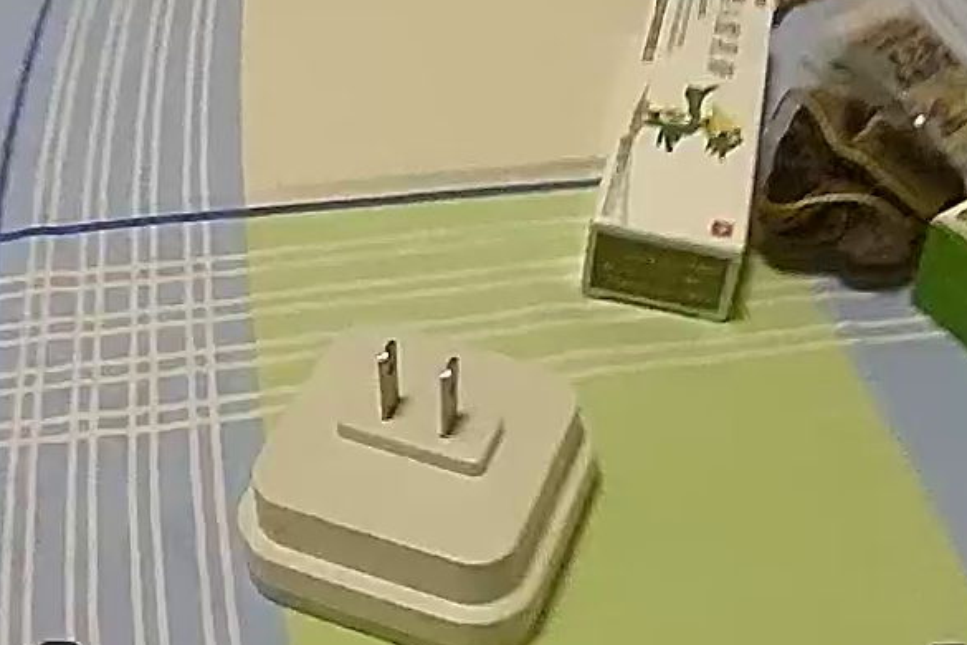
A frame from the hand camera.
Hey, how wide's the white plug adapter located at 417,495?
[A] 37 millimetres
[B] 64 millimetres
B
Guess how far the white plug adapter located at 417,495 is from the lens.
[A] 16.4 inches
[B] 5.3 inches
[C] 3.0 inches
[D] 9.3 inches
D
